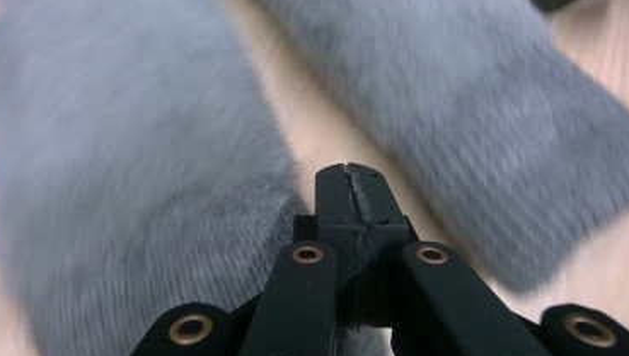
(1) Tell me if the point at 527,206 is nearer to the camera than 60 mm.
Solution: no
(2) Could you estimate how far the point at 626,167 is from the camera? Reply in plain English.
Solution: It's 108 mm away.
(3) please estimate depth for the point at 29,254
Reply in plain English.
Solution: The depth is 121 mm.
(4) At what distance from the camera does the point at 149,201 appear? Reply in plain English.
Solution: About 116 mm from the camera.
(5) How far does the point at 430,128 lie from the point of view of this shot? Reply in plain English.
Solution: 119 mm, roughly.
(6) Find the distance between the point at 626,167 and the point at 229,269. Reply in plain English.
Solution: Looks like 119 mm.
